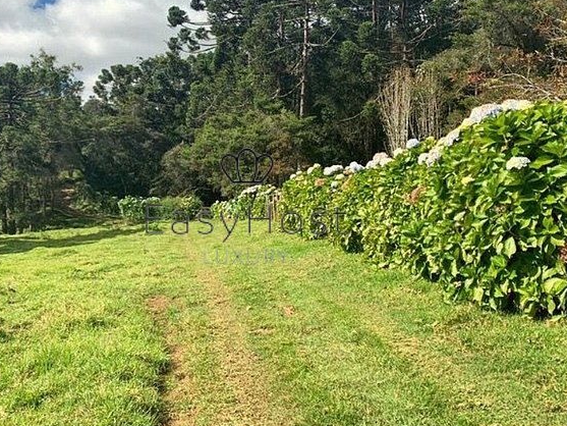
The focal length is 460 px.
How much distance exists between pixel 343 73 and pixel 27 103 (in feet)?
70.1

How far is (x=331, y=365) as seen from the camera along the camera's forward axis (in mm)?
3280

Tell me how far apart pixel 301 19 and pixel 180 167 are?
1145 centimetres

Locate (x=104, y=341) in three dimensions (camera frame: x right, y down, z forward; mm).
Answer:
(-1445, 1038, 3657)

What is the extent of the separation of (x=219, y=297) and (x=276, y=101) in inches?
875

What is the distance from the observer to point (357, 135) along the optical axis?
26658 mm

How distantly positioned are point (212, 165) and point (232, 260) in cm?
1700

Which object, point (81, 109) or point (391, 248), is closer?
point (391, 248)

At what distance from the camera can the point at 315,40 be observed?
28.3 m

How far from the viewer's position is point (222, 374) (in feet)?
10.5

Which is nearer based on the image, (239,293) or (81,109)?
(239,293)

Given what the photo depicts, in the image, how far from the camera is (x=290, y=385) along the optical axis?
3.01 meters

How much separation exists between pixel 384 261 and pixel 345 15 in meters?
24.6

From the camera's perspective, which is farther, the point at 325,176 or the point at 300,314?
the point at 325,176

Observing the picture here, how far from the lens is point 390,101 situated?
20461 mm

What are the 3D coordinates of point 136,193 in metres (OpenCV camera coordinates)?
(-10.63, -1.43, 32.88)

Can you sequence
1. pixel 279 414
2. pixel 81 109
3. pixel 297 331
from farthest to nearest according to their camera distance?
pixel 81 109
pixel 297 331
pixel 279 414

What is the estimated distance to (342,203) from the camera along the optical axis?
727 centimetres

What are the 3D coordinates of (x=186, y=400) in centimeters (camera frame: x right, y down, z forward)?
(-60, 116, 286)

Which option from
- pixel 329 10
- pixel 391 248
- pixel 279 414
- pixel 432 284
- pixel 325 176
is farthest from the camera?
pixel 329 10

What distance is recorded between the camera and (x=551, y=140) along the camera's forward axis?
3.58 meters

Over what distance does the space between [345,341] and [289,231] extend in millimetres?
6581

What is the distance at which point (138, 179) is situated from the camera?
33277mm
